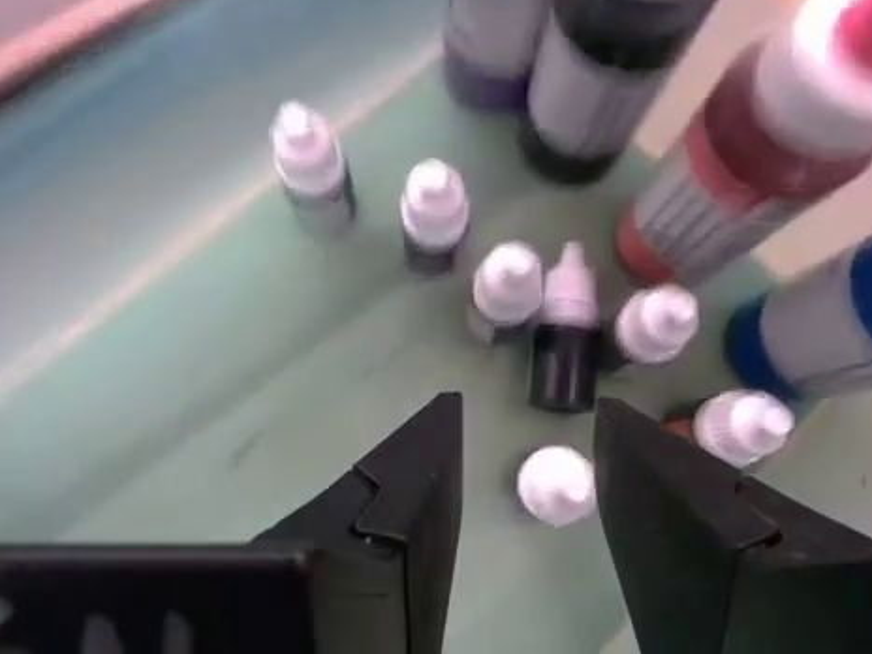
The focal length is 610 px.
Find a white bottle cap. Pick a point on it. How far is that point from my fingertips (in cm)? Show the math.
Where the fingertips would meet: pixel (540, 427), depth ≈ 11.0 cm
White bottle cap: pixel (745, 421), depth ≈ 14.3 cm
Forward = object depth − fingertip depth = 14.3 − 11.0 = 3.3 cm
Right of the fingertips ≈ 5.1 cm
Down from the fingertips ≈ 0.5 cm
Total distance = √(forward² + right² + down²) = √(3.3² + 5.1² + 0.5²) = 6.1 cm
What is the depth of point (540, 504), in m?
0.140
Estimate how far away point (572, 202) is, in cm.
20.0
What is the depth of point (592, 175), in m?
0.196
